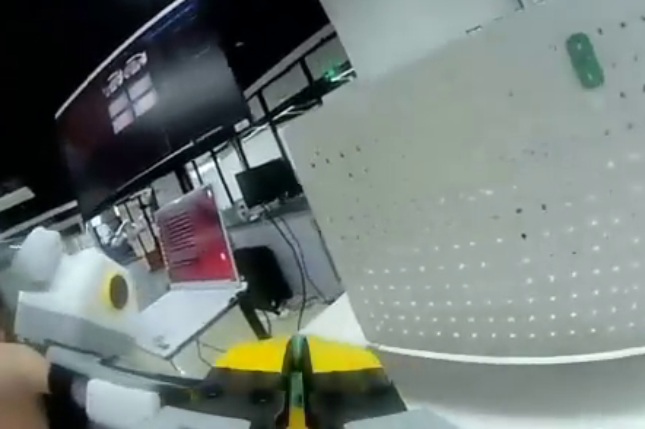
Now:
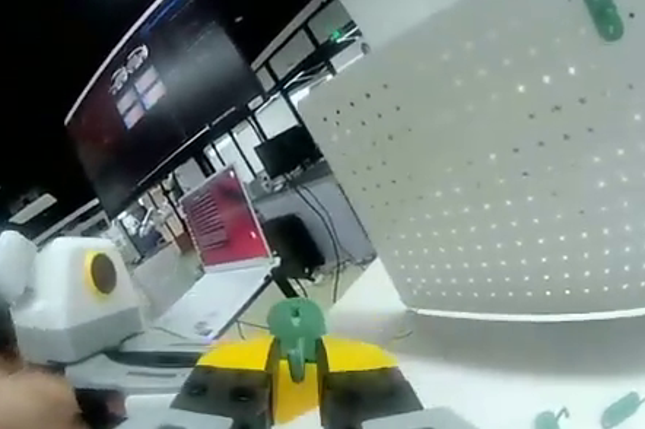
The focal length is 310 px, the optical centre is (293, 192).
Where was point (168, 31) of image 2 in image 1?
[169, 42]
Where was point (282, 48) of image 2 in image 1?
[276, 80]
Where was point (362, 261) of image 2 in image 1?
[328, 300]
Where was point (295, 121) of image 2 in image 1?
[279, 154]
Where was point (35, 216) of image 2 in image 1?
[12, 207]
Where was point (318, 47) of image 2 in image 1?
[312, 83]
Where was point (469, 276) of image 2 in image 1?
[433, 315]
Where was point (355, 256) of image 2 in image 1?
[322, 292]
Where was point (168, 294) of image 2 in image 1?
hidden
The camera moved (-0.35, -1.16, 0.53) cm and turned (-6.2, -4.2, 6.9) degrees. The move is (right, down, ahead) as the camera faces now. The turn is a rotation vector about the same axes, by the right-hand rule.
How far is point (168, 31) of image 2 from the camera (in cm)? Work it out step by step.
Match in image 1: (169, 42)
Lens distortion: too large to triangulate
Estimated depth ≈ 56.1 cm
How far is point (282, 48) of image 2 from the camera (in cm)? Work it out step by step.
Match in image 1: (276, 80)
Lens distortion: too large to triangulate
Estimated depth ≈ 434.3 cm
